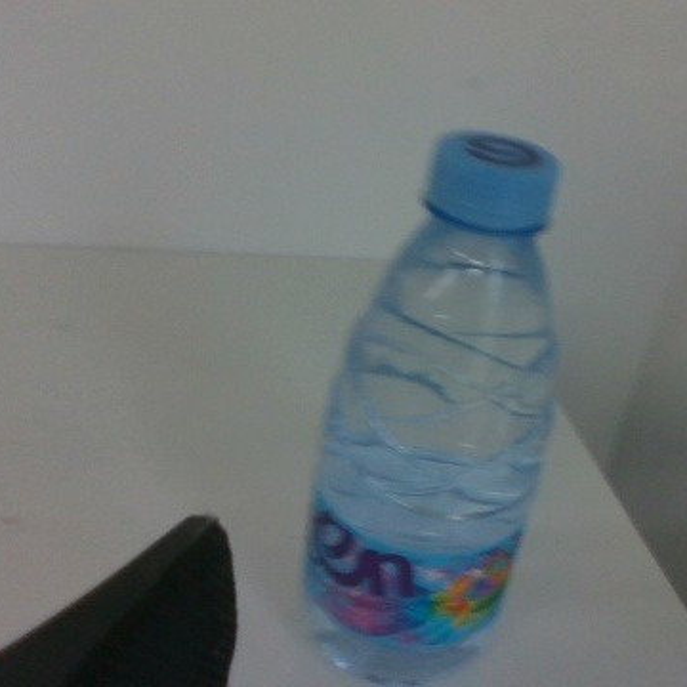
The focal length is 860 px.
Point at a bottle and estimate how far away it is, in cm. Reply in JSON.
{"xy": [439, 401], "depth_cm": 21.9}
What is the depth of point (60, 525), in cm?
29.8
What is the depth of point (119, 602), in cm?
9.1
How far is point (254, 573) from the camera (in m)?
0.294
